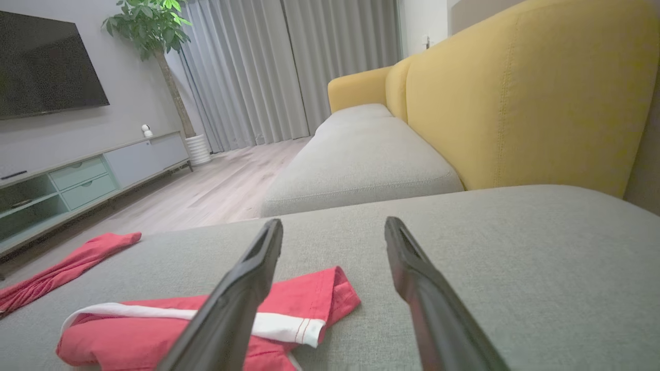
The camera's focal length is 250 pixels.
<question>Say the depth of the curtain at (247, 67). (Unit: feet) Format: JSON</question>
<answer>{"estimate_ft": 11.6}</answer>
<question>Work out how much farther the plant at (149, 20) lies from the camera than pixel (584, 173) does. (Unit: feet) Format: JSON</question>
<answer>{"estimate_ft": 7.0}</answer>
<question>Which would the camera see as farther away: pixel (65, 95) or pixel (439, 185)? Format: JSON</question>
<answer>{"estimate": "pixel (65, 95)"}</answer>
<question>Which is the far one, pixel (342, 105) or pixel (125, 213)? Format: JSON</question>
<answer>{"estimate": "pixel (342, 105)"}</answer>
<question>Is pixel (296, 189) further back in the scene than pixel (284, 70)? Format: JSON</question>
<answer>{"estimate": false}</answer>
